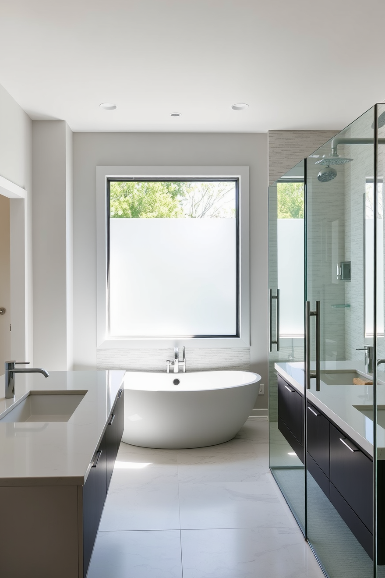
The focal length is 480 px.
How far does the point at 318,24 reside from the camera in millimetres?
2411

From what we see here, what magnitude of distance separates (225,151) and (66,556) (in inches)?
146

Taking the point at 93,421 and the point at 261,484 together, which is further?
the point at 261,484

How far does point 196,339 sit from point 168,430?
1023 millimetres

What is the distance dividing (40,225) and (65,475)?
2974 millimetres

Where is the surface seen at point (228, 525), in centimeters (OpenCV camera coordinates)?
(20, 133, 272)

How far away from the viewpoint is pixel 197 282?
15.2 feet

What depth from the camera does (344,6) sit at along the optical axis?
88.6 inches

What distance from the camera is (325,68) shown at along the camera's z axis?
2.98 meters

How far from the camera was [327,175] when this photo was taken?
213 centimetres

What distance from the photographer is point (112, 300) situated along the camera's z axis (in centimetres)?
458

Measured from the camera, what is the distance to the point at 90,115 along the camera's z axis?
3.87m

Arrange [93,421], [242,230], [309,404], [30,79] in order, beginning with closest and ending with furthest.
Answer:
1. [93,421]
2. [309,404]
3. [30,79]
4. [242,230]

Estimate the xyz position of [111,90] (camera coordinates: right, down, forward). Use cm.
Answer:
(-57, -140, 332)

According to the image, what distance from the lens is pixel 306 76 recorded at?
122 inches

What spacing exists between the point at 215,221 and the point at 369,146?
303 cm

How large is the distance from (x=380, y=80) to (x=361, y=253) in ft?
6.67

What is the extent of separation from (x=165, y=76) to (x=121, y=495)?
2.71 m

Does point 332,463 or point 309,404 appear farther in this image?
point 309,404

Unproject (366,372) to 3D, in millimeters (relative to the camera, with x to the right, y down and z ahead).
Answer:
(604, 288, 1672)

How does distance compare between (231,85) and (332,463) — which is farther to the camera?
(231,85)

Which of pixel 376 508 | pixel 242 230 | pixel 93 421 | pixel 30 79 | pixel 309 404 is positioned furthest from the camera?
pixel 242 230

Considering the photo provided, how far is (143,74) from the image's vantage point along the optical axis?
3035 mm
